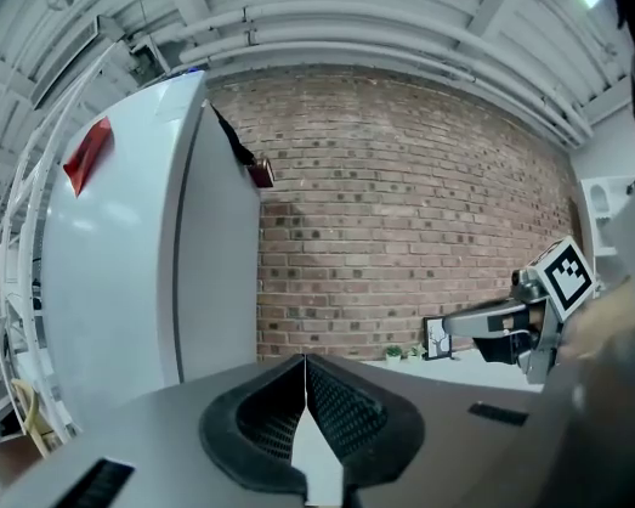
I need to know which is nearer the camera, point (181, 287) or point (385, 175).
point (181, 287)
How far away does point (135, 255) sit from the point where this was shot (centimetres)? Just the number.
18.4
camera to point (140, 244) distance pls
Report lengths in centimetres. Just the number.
18.7
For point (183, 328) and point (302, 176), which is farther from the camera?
point (302, 176)
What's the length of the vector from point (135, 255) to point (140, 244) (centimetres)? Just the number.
1.7
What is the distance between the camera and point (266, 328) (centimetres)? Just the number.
76.1
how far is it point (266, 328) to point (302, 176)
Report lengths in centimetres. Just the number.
72.4
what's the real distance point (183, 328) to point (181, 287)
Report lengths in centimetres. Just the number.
7.0
